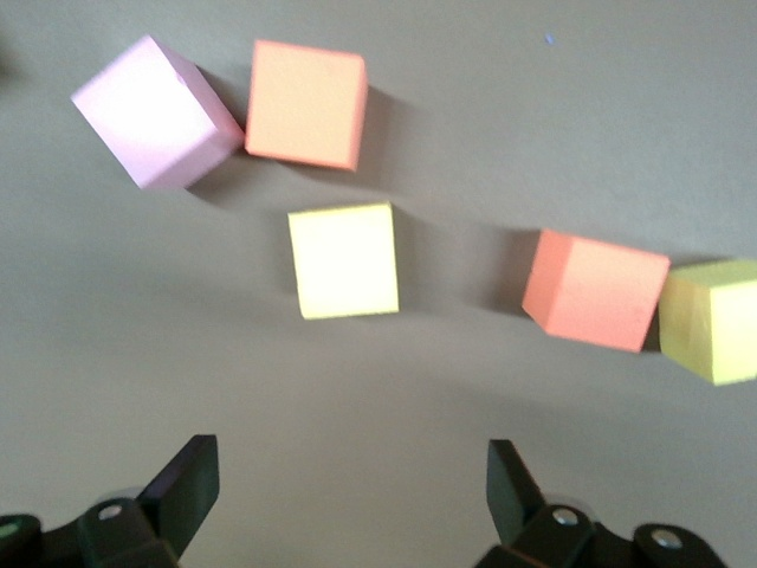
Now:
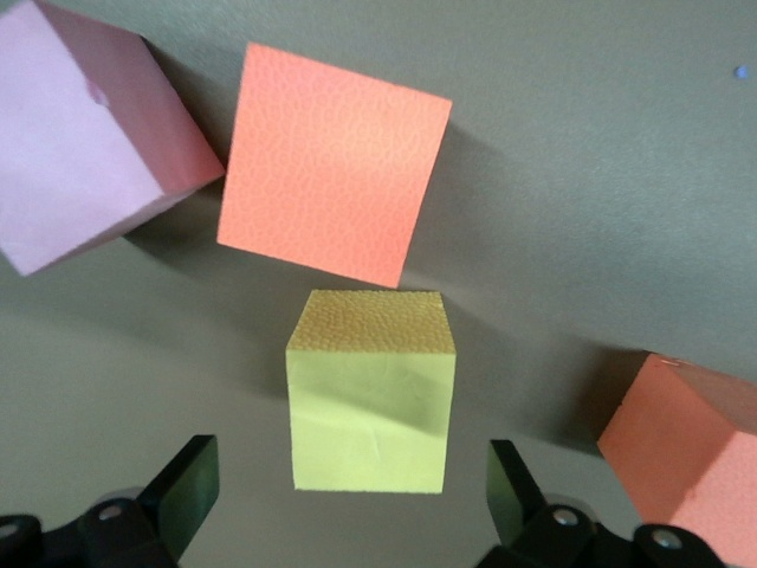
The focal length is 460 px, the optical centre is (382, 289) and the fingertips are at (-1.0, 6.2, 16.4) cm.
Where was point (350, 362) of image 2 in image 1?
[328, 218]
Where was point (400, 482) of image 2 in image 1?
[369, 303]
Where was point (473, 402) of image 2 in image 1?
[426, 282]
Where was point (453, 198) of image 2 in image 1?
[389, 136]
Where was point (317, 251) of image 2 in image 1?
[301, 148]
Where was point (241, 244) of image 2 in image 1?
[262, 148]
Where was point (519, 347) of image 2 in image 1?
[451, 237]
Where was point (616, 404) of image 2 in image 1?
[528, 272]
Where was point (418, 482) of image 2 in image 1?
[381, 302]
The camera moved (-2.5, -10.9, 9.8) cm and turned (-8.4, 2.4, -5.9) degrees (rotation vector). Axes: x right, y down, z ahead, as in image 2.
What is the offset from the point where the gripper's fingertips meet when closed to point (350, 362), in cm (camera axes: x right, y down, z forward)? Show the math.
Match in image 1: (328, 218)
Lens distortion: small
Corrected for the turn = (328, 218) rotated by (8.4, -2.4, 5.9) degrees = (318, 140)
Disparity in y = 140 - 362 = -222 px
Pixels from centre = 140 - 289 = -149 px
Depth = (focal length * move down - pixels from centre * move ahead) / disparity = (460 * (-10.9) - (-149) * 9.8) / (-222) = (-5014 - (-1460.2)) / (-222) = -3553.8 / (-222) = 16.0 cm
Right of the camera = (x - centre x) * depth / focal length = (350 - 382) * 16.0 / 460 = -1.1 cm
Down from the camera = (y - centre y) * depth / focal length = (362 - 289) * 16.0 / 460 = 2.5 cm
Offset = (right, down, depth) - fingertips = (-1.1, 2.5, 16.0) - (-1.0, 6.2, 16.4) = (-0.1, -3.7, -0.4) cm
Would closing now pinch that exact spot? no
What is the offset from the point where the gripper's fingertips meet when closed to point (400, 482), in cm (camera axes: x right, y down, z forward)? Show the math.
Match in image 1: (369, 303)
Lens distortion: small
Corrected for the turn = (369, 303) rotated by (8.4, -2.4, 5.9) degrees = (352, 233)
Disparity in y = 233 - 482 = -249 px
Pixels from centre = 233 - 289 = -56 px
Depth = (focal length * move down - pixels from centre * move ahead) / disparity = (460 * (-10.9) - (-56) * 9.8) / (-249) = (-5014 - (-548.8)) / (-249) = -4465.2 / (-249) = 17.9 cm
Right of the camera = (x - centre x) * depth / focal length = (400 - 382) * 17.9 / 460 = 0.7 cm
Down from the camera = (y - centre y) * depth / focal length = (482 - 289) * 17.9 / 460 = 7.5 cm
Offset = (right, down, depth) - fingertips = (0.7, 7.5, 17.9) - (-1.0, 6.2, 16.4) = (1.7, 1.3, 1.5) cm
Would closing now pinch that exact spot? maybe
